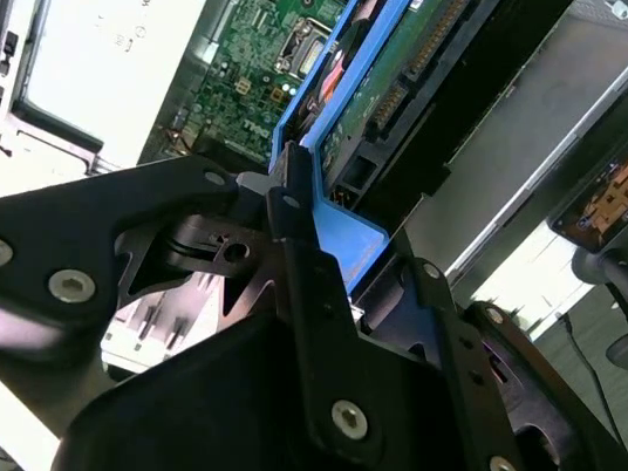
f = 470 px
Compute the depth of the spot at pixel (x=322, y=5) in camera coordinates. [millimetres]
385
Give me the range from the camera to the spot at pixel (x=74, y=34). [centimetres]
26.1
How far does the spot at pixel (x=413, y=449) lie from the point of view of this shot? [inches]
2.9
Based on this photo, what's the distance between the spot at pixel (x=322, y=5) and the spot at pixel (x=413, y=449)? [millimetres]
385
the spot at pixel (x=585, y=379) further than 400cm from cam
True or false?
False.
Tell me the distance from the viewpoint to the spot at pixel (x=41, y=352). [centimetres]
6.4
